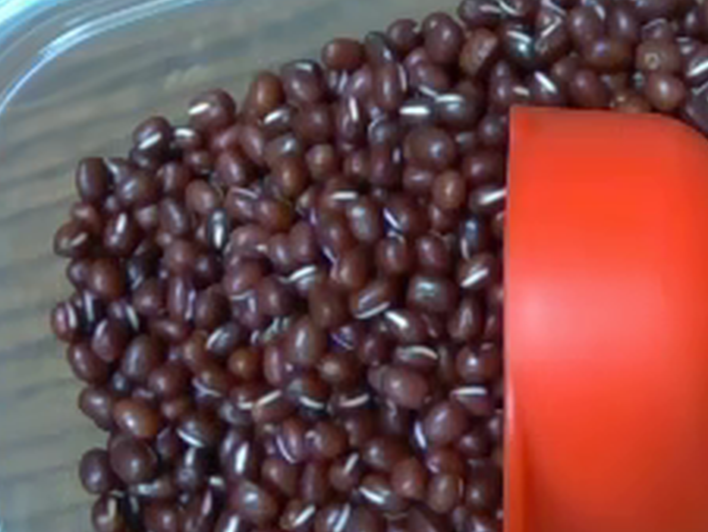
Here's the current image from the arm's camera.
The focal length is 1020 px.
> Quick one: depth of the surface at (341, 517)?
Close to 16.4 cm.
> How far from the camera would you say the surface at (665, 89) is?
Somewhere near 16.1 cm.
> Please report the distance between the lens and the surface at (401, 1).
It's roughly 17.0 cm from the lens.
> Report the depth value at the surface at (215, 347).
About 17.7 cm from the camera.
